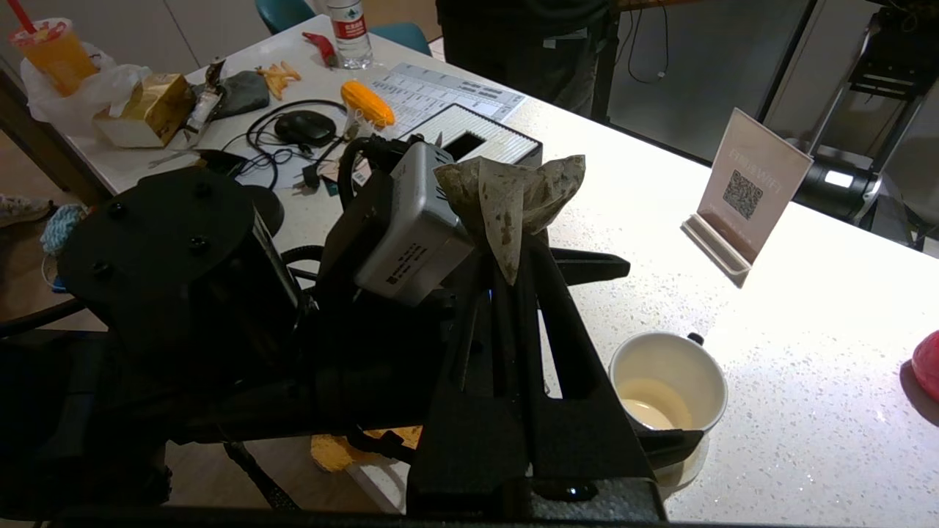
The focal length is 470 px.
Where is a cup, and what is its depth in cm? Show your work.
Pixel: (50, 46)
Endpoints: (38, 69), (75, 33)
Size in the image = sqrt((75 - 38)^2 + (69 - 33)^2) = 52 px
True size: about 8.3 cm
Depth = focal length * true size / size in the image = 470 * 8.3 / 52 = 75.0 cm
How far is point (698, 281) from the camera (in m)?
0.548
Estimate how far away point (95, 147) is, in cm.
84.4
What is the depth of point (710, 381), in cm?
38.4
